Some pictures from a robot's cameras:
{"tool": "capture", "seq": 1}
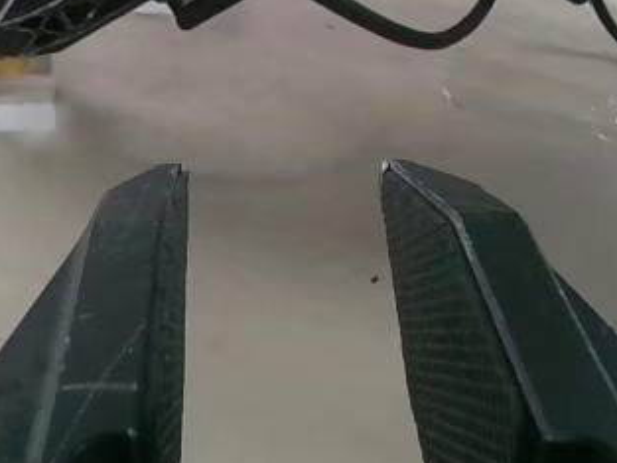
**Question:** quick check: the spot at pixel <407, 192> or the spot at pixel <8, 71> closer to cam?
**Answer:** The spot at pixel <407, 192> is the nearer one.

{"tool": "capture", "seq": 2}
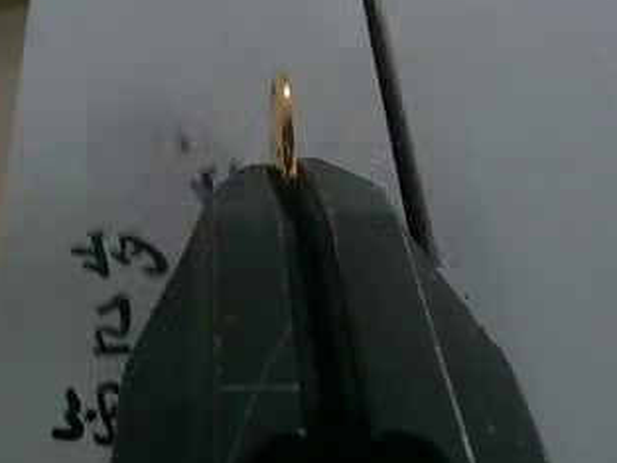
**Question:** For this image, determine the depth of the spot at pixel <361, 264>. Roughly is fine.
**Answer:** The depth is 7cm.

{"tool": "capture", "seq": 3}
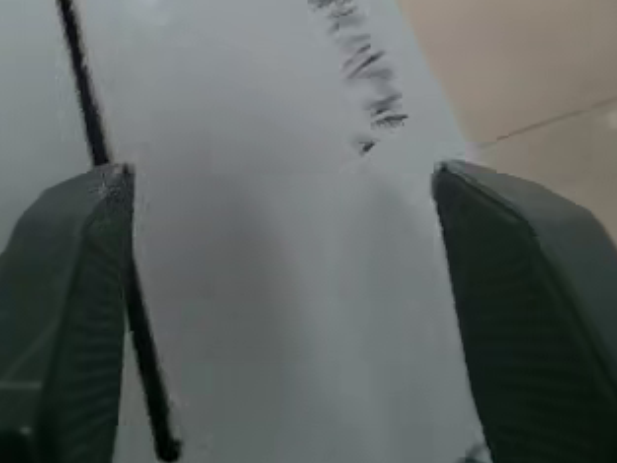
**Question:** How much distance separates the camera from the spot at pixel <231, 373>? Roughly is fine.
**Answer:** The depth is 11cm.

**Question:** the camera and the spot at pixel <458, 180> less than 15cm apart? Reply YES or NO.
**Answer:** YES.

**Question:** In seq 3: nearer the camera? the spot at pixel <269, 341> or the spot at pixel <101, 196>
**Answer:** Going with the spot at pixel <101, 196>.

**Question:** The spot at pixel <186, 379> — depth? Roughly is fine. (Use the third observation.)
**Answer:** 11cm, roughly.

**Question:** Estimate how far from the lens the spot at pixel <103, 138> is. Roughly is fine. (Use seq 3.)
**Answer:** Roughly 12cm.

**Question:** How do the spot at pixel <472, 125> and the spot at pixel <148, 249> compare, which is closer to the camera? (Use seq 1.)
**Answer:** The spot at pixel <148, 249> sits closer.

